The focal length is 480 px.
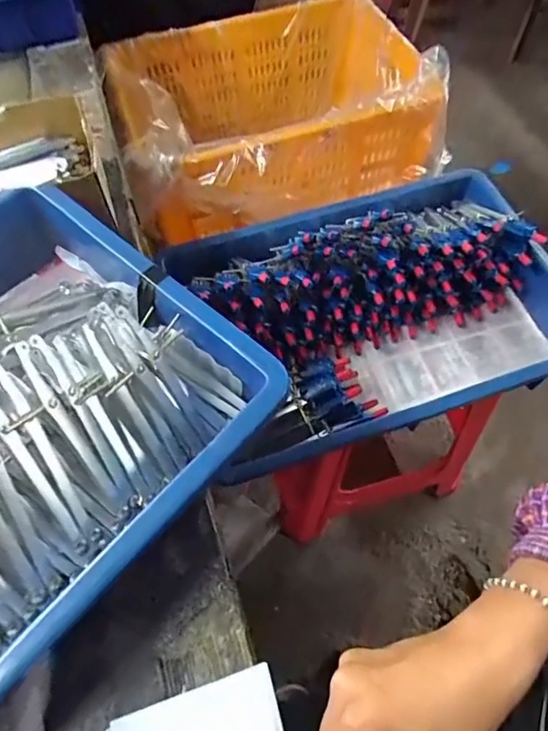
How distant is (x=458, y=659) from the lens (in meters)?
0.259

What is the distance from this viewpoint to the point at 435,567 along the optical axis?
2.929 ft

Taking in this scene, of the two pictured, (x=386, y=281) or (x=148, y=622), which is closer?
(x=148, y=622)

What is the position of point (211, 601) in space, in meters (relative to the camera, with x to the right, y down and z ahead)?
(-0.040, 0.153, 0.313)

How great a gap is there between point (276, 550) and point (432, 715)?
2.238 ft

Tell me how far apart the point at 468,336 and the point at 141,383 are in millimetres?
428

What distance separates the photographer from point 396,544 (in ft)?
2.988

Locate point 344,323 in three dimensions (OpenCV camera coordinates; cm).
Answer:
(7.9, -4.6, 54.1)

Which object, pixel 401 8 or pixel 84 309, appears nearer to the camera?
pixel 84 309

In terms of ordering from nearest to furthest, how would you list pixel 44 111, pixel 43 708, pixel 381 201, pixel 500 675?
pixel 500 675 → pixel 43 708 → pixel 44 111 → pixel 381 201

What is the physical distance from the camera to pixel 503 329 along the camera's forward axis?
0.581m

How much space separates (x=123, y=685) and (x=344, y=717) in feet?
0.453

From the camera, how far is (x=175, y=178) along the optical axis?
2.203 ft

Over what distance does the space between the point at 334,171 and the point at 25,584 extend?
2.318ft

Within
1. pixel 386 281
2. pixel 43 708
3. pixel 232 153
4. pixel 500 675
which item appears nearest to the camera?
pixel 500 675

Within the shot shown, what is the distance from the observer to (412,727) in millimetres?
238

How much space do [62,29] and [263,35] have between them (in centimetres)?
37.9

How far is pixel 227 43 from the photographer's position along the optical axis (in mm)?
832

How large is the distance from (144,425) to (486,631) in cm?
23.2

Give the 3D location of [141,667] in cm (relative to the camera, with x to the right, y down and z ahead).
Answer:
(-8.2, 18.6, 30.0)

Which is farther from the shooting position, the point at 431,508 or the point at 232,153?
the point at 431,508

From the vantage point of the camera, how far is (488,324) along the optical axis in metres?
0.584

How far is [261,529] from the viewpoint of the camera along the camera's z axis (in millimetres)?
914
